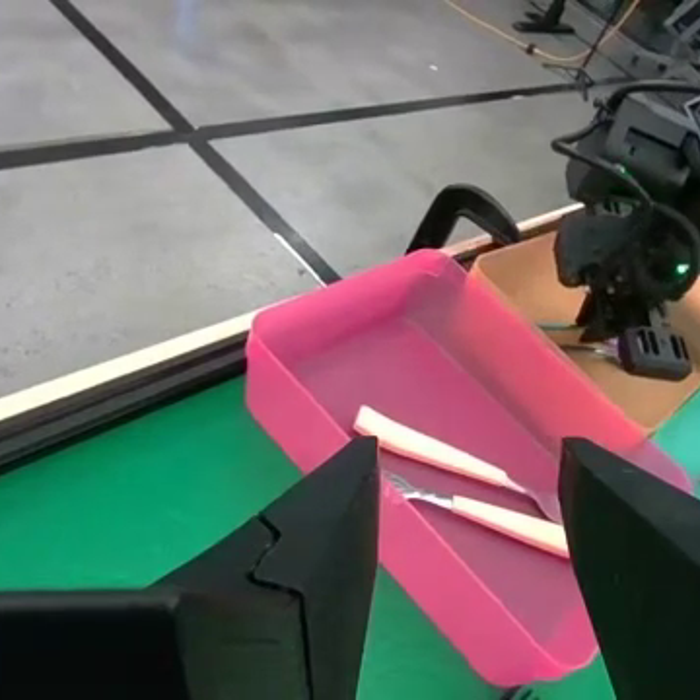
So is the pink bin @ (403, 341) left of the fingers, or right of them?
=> left
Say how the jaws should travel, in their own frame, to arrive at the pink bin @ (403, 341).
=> Left: 19mm / down: 101mm / forward: 369mm
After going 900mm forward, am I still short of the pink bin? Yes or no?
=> No
